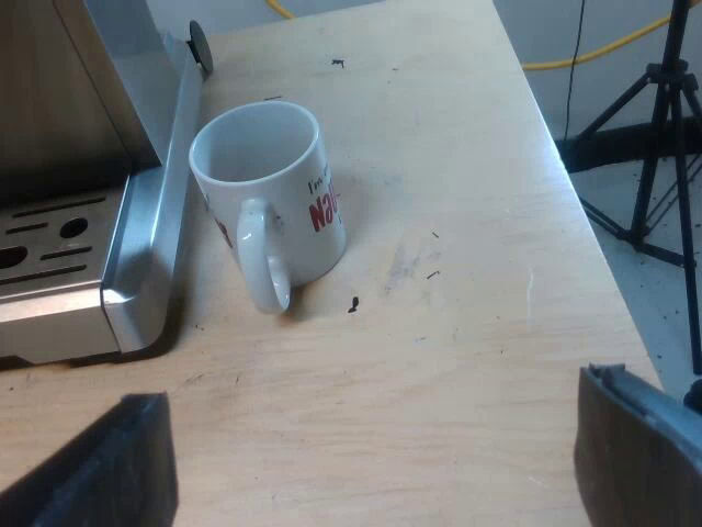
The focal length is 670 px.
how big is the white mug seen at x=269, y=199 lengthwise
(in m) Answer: 0.122 meters
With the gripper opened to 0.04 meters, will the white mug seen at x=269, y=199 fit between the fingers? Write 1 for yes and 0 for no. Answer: 0
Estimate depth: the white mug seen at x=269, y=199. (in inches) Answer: 15.4 inches
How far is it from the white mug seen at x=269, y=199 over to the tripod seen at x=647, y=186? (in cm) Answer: 108.0 centimeters
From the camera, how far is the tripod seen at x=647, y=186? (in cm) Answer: 128.3 centimeters
